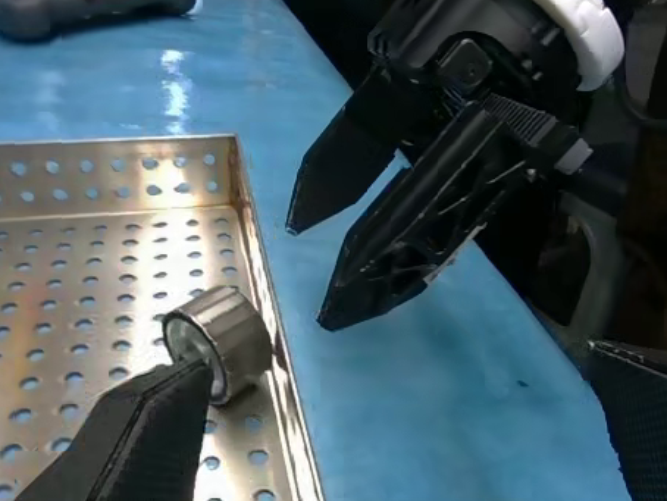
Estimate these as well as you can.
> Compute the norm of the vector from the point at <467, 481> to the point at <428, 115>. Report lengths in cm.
13.1 centimetres
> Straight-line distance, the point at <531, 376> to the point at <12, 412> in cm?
19.4 centimetres
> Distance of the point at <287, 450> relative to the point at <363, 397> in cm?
4.0 centimetres
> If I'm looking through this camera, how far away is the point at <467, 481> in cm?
18.8 centimetres
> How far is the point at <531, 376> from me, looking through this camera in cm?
22.9 centimetres
